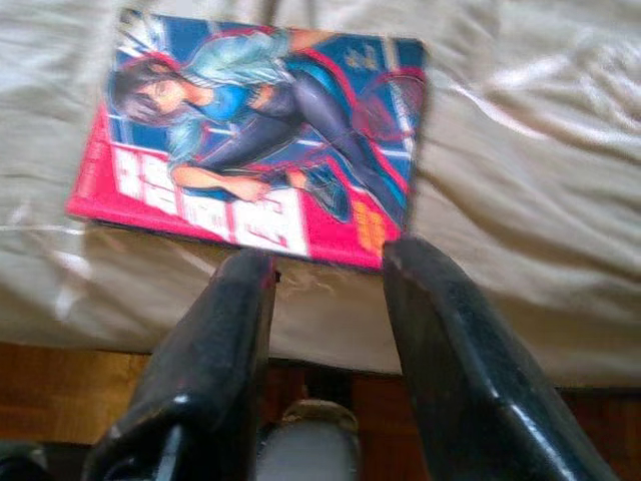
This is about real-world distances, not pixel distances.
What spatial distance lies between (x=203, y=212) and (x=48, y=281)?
0.121 m

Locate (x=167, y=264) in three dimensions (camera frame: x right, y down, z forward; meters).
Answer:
(-0.096, 0.017, 0.258)

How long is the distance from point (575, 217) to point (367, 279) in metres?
0.130

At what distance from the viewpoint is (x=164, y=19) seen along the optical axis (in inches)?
10.87

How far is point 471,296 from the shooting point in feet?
0.221

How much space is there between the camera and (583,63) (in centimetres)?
25.3

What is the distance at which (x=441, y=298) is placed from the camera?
0.222 feet

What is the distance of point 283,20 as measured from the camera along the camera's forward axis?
275 millimetres

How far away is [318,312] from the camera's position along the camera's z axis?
252mm

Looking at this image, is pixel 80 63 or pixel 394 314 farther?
pixel 80 63

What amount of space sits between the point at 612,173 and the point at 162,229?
10.94 inches

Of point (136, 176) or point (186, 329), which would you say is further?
point (136, 176)

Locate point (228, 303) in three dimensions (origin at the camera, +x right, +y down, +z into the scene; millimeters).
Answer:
(-15, 11, 67)

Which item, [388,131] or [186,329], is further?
[388,131]

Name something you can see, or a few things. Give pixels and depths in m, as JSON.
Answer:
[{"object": "comic book", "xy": [261, 135], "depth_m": 0.255}]

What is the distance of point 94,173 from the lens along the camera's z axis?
25.9 centimetres

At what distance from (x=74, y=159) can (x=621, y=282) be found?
1.168 ft

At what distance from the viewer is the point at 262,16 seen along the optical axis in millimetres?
277
